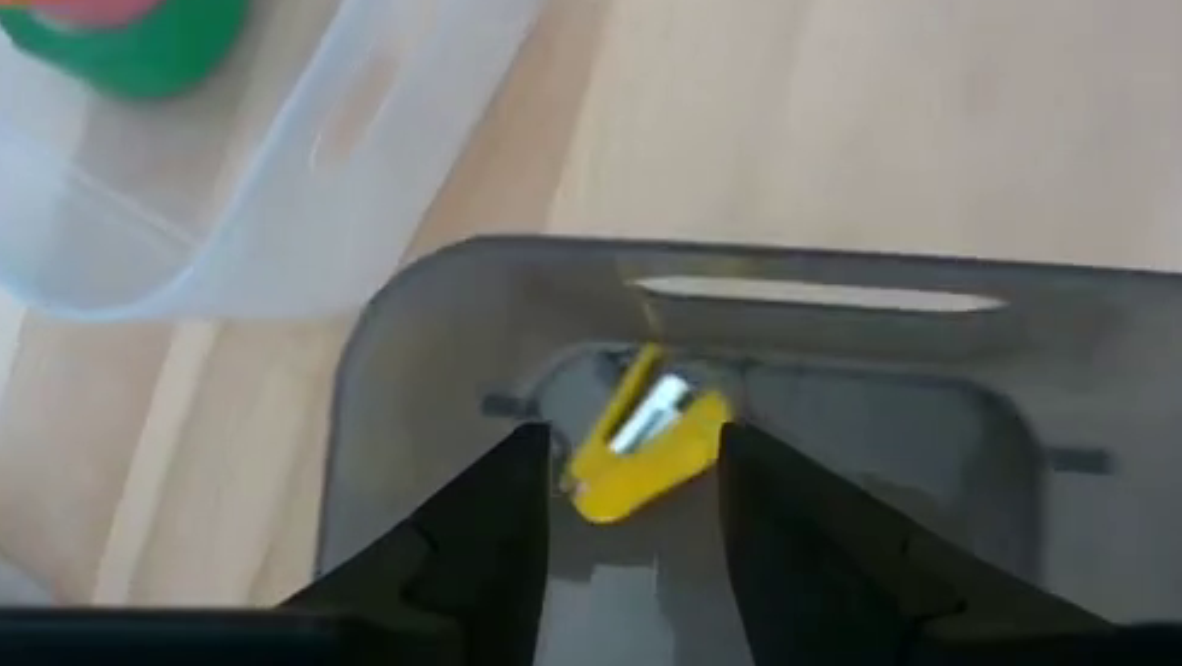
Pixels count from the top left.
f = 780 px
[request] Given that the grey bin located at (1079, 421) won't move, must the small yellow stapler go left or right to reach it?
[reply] right
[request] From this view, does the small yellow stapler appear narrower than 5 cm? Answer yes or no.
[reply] Yes.
